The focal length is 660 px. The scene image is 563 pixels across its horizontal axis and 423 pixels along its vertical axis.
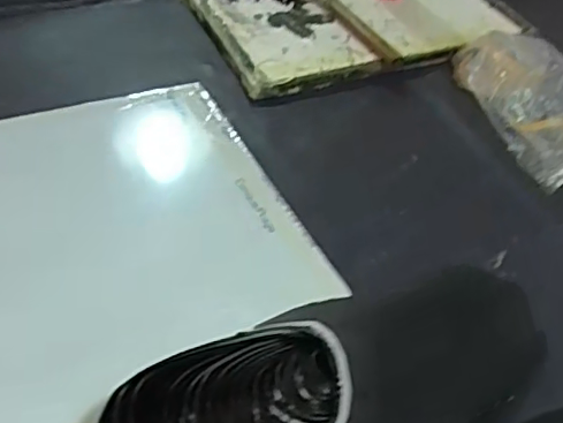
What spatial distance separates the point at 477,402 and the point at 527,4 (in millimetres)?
1064

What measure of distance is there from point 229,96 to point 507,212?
1.157 feet

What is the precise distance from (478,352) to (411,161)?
33.1cm

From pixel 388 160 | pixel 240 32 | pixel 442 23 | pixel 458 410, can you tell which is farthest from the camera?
pixel 442 23

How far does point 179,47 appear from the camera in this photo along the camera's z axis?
37.37 inches

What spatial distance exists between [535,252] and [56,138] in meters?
0.532

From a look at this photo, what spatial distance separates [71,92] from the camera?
77.4 centimetres

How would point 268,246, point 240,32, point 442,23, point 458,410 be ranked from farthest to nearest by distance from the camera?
1. point 442,23
2. point 240,32
3. point 268,246
4. point 458,410

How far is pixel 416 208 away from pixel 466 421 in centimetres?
28.4

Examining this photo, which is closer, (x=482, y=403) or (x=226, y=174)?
(x=482, y=403)

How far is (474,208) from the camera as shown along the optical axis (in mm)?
691

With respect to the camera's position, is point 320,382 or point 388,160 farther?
point 388,160

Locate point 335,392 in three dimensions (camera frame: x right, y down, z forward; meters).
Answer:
(0.037, 0.122, 0.450)

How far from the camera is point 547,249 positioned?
660 millimetres

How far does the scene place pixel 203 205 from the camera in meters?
0.719

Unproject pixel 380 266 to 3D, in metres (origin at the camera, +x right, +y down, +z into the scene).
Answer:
(0.097, 0.054, 0.647)

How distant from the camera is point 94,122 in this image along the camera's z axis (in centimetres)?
75.7

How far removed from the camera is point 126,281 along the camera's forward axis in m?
0.715

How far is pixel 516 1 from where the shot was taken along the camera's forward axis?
1.276 m

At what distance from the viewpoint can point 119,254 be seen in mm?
742

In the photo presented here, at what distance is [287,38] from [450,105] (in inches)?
9.22

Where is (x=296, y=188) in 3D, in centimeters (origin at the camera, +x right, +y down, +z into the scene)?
(1.6, -2.4, 69.3)

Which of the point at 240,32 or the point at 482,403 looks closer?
the point at 482,403
